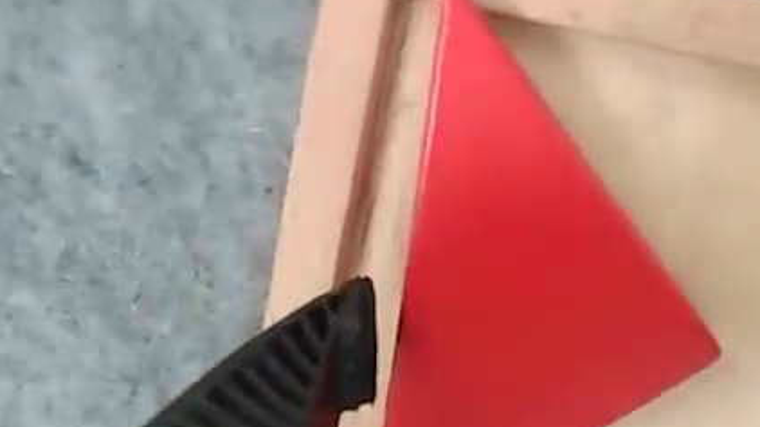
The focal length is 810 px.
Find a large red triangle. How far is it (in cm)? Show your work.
Pixel: (544, 325)
Edges: (408, 270), (692, 309)
Size in the image = sqrt((692 - 408)^2 + (309 - 270)^2) = 287 px
True size: about 4.1 cm
Distance from the camera = focal length * true size / size in the image = 810 * 4.1 / 287 = 11.6 cm
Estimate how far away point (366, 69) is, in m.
0.12
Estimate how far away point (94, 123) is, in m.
0.14
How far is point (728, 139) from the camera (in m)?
0.13
